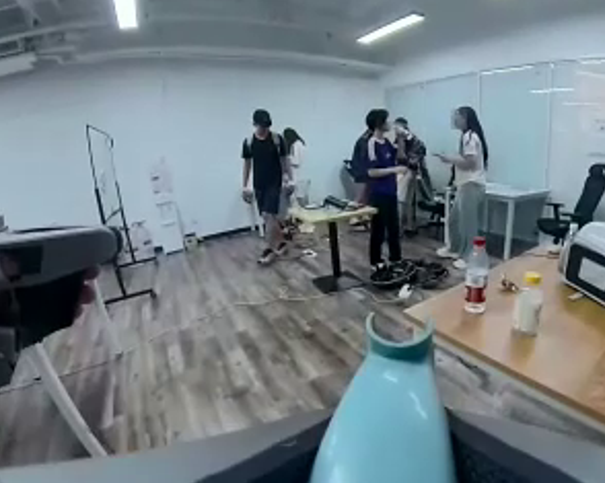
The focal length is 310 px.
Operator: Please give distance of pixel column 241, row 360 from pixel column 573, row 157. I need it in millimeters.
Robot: 3946 millimeters.
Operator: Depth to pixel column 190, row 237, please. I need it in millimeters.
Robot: 4957 millimeters.
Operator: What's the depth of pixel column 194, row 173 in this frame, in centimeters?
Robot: 485.1 centimeters.
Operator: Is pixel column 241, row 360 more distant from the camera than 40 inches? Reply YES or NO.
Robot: YES.
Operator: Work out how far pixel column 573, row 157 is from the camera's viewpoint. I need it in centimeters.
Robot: 263.2 centimeters.
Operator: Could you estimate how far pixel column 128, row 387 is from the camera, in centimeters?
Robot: 191.0 centimeters.
